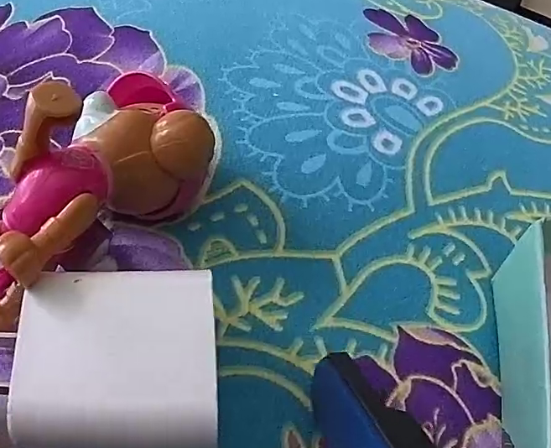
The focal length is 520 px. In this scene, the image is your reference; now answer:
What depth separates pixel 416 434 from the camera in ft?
0.287

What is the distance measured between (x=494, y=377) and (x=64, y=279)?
0.398ft

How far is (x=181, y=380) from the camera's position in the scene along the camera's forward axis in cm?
9.6

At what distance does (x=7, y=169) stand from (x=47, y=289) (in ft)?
0.228

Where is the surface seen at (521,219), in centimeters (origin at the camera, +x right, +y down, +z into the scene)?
(8.9, -0.2, 17.0)

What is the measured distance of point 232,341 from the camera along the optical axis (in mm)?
130

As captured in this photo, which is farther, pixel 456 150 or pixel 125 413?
pixel 456 150

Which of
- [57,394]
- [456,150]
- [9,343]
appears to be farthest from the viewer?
[456,150]

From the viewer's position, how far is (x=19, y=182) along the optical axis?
10.9 centimetres

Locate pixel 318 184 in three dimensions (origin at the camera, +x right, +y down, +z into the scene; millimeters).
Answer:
(14, -12, 163)

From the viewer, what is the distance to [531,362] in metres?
0.116

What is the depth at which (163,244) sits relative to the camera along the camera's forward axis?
0.469ft

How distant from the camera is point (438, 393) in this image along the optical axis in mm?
131

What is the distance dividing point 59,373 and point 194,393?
0.089ft

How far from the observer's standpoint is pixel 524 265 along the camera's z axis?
0.132 m

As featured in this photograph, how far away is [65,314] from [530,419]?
0.112 meters

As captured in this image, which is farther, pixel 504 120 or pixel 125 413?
pixel 504 120

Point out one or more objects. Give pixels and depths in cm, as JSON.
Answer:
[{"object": "floral blanket", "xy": [308, 82], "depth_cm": 19.1}, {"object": "white charger block", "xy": [115, 367], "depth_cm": 9.5}]
